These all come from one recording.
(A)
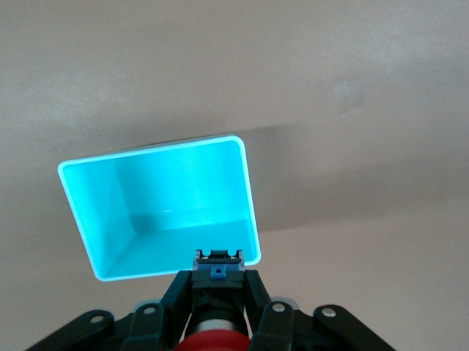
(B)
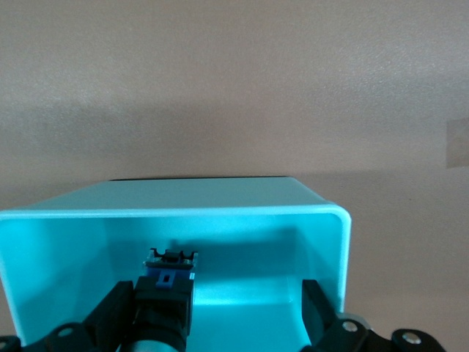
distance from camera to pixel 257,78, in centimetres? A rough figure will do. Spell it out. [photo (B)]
sixteen centimetres
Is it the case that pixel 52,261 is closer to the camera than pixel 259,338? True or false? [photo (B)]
true
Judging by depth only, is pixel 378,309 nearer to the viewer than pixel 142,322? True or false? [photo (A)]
false
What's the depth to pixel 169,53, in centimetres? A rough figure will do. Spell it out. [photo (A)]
twenty-five centimetres
